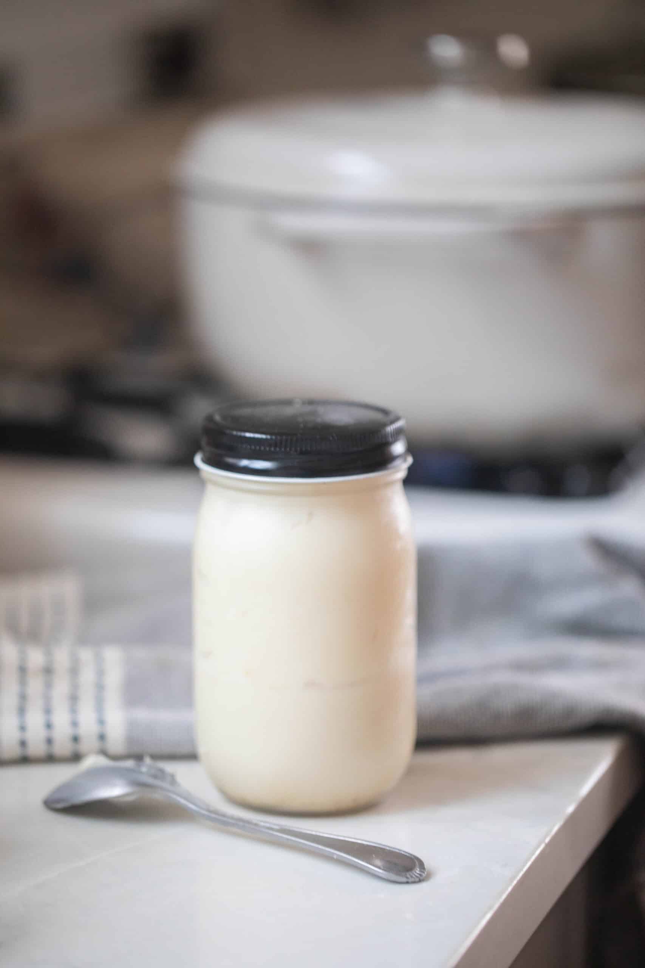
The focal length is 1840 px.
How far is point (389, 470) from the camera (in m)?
0.764
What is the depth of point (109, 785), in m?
0.789
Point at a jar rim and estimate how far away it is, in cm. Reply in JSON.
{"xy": [301, 481], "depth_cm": 74.7}
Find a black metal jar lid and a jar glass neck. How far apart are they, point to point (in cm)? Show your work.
Black metal jar lid: at (303, 438), depth ≈ 74.8 cm
Jar glass neck: at (302, 481), depth ≈ 74.7 cm
Gap across the image ≈ 1.8 cm
Depth gap = 74.8 - 74.7 = 0.1 cm
Distance = sqrt(gap across the image^2 + depth gap^2) = sqrt(1.8^2 + 0.1^2) = 1.8 cm
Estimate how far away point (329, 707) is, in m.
0.765
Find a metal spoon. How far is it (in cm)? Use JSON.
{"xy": [263, 829], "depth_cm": 75.1}
